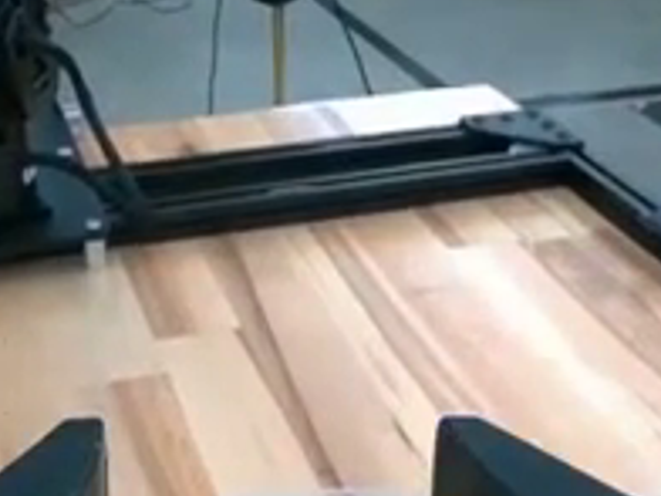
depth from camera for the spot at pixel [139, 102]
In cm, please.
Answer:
306.9 cm.
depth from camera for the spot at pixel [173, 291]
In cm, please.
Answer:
61.9 cm.
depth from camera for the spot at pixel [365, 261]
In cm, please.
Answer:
66.4 cm.
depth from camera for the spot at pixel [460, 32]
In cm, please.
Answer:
384.5 cm.
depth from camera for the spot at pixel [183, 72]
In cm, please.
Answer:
329.2 cm.
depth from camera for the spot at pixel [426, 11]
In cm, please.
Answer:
403.6 cm.
